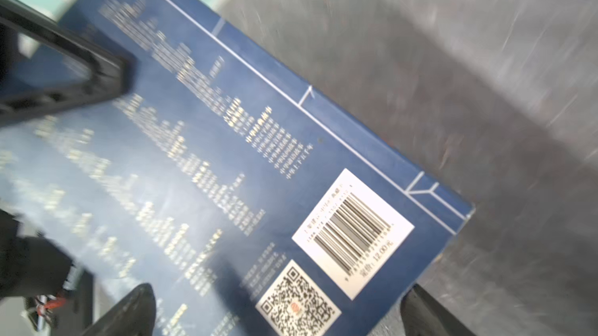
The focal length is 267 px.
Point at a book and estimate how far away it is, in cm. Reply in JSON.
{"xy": [234, 170], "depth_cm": 11.2}
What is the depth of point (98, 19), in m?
0.135
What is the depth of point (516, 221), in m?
0.162
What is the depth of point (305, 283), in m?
0.099
